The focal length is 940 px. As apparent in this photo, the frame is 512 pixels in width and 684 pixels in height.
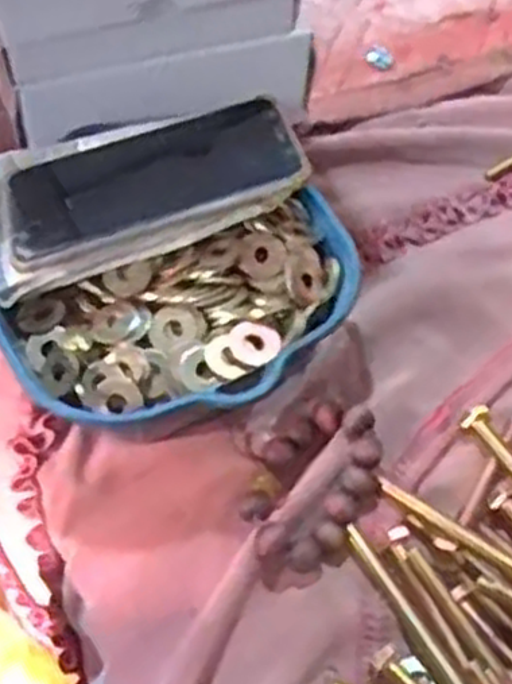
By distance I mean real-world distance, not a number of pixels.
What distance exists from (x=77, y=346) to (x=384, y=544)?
0.183 metres

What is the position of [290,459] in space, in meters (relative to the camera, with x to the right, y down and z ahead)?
(0.018, 0.060, 0.485)

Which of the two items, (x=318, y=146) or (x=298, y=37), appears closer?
(x=298, y=37)

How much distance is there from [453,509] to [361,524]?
0.177ft

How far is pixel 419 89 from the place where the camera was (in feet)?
2.212

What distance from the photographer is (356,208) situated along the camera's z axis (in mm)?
598

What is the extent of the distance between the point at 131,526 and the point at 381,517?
0.417 feet

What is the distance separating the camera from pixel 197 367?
458mm

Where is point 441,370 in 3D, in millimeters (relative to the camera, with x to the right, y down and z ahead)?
(105, 16, 530)

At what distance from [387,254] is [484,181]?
0.097m

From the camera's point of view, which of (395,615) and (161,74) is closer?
(395,615)

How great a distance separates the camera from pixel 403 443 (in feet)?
1.641

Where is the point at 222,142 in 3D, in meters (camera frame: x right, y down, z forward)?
(-0.020, -0.119, 0.555)

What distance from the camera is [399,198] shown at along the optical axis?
610 mm

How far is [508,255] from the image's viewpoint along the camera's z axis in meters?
0.592

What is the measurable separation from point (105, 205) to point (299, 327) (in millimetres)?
177

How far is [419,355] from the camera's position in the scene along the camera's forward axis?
53.4cm

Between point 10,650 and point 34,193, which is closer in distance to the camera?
point 34,193

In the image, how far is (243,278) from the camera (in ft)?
1.626

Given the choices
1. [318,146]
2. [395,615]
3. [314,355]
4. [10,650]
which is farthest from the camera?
[10,650]

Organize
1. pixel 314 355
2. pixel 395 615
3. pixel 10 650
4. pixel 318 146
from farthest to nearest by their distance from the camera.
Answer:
pixel 10 650 > pixel 318 146 > pixel 314 355 > pixel 395 615

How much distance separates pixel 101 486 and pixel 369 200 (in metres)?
0.256

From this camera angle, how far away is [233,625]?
45.0cm
